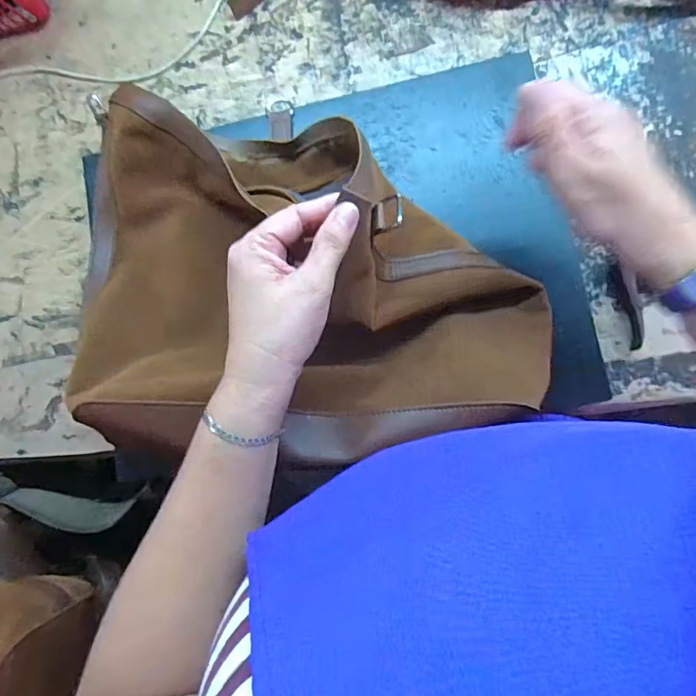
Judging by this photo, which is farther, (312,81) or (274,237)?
(312,81)

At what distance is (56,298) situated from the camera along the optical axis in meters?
0.464

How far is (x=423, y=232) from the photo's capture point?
0.381m

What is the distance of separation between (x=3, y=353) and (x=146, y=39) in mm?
342

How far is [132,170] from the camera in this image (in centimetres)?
39.7

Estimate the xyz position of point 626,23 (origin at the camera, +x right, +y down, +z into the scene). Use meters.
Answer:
(0.247, -0.288, 0.429)

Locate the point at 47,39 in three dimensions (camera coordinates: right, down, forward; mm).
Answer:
(-312, -321, 490)

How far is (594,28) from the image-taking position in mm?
432

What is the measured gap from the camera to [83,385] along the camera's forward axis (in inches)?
13.89

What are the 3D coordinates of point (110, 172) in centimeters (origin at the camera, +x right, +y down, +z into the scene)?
(-20.1, -14.8, 40.1)

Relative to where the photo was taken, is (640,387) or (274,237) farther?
(640,387)

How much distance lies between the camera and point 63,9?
49.3 centimetres

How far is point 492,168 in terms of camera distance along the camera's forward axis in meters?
0.408

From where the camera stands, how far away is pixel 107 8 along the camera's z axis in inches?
18.95

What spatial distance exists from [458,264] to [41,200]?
410mm

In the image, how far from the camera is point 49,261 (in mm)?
465

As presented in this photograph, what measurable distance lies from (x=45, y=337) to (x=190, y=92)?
0.904ft

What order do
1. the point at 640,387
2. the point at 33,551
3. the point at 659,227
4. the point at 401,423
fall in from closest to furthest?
the point at 659,227 → the point at 401,423 → the point at 640,387 → the point at 33,551

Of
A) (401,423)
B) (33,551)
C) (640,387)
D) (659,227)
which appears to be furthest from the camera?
(33,551)

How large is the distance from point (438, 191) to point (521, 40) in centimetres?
16.9

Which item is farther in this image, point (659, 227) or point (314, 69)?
point (314, 69)

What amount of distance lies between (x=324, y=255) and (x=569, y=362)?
0.812 feet

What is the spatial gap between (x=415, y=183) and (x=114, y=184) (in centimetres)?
25.5
